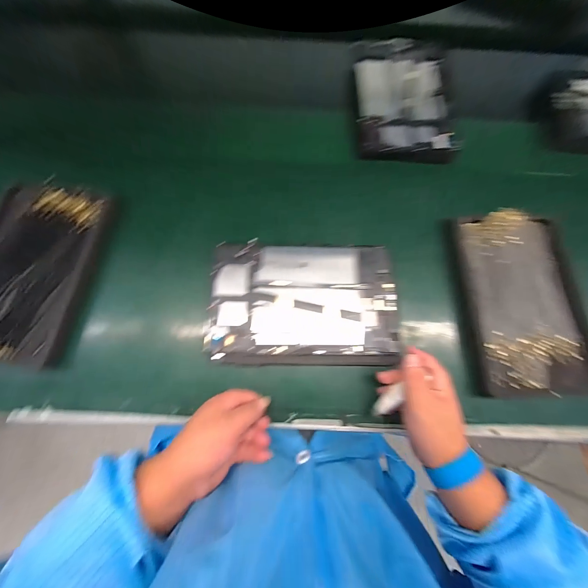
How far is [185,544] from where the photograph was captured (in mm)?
188

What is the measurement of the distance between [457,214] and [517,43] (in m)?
0.759

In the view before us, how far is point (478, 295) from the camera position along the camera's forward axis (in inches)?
13.63

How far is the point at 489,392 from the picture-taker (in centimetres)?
31.9

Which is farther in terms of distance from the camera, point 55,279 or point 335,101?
point 335,101

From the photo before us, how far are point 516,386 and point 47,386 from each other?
22.24 inches

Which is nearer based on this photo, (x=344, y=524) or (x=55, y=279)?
(x=344, y=524)

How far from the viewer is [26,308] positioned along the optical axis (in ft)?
1.061

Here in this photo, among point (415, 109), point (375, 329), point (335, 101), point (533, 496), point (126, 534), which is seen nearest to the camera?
point (126, 534)

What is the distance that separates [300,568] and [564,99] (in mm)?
742

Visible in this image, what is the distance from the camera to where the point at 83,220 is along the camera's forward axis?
354 millimetres

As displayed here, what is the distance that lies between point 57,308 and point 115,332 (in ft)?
0.254

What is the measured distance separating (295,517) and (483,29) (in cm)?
147.5

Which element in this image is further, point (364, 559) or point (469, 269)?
point (469, 269)

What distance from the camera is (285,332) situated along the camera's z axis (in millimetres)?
330

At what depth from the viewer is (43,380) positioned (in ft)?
0.982

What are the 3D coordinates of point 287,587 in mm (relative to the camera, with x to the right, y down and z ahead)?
(-4, 200, 175)

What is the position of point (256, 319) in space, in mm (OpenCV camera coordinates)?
(-48, 33, 332)

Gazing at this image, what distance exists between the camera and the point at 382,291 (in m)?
0.344

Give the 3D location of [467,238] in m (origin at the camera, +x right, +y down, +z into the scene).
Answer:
(0.248, -0.080, 0.367)

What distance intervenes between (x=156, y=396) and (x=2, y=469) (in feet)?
3.534

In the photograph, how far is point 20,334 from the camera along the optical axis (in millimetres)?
316

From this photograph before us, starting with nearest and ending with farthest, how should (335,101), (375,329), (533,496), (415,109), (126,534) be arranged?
(126,534) → (533,496) → (375,329) → (415,109) → (335,101)
